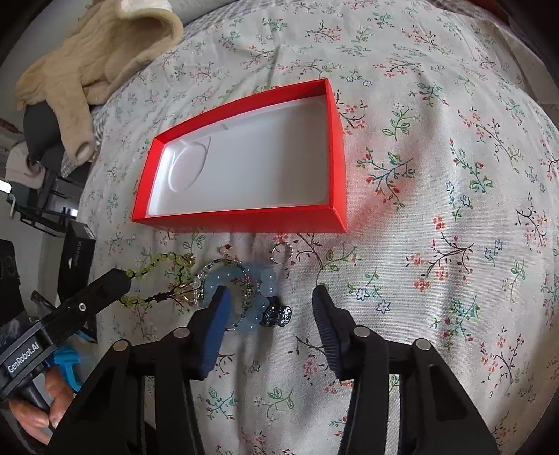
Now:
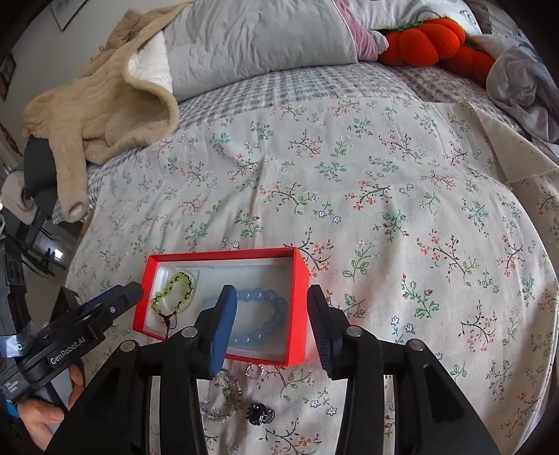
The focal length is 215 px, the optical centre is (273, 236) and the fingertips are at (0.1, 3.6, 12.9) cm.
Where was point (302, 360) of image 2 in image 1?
[343, 230]
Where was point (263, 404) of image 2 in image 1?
[293, 302]
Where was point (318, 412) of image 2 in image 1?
[366, 307]
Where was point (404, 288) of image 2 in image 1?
[454, 153]
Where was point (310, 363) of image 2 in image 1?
[354, 234]
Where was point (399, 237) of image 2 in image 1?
[438, 103]
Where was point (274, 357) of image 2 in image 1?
[312, 204]
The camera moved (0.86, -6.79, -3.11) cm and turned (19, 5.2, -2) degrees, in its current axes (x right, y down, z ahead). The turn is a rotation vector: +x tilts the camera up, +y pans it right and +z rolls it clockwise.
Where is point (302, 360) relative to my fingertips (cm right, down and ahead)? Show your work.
Match in image 1: (343, 230)
Lens distortion: too large to triangulate
Depth by eye ~ 16.4 cm
Right of the camera ~ 2.5 cm
Down from the camera ~ 10.8 cm
Offset = (right, down, depth) - fingertips = (2.5, 10.8, 16.4) - (0.1, 3.6, 12.9) = (2.4, 7.2, 3.5) cm
Would closing now pinch that exact spot? no
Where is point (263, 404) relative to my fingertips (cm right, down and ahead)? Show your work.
Match in image 1: (293, 302)
Lens distortion: too large to triangulate
Depth by eye ~ 15.9 cm
Right of the camera ~ -0.9 cm
Down from the camera ~ 16.0 cm
Offset = (right, down, depth) - fingertips = (-0.9, 16.0, 15.9) - (0.1, 3.6, 12.9) = (-1.0, 12.4, 3.0) cm
Would closing now pinch that exact spot? no
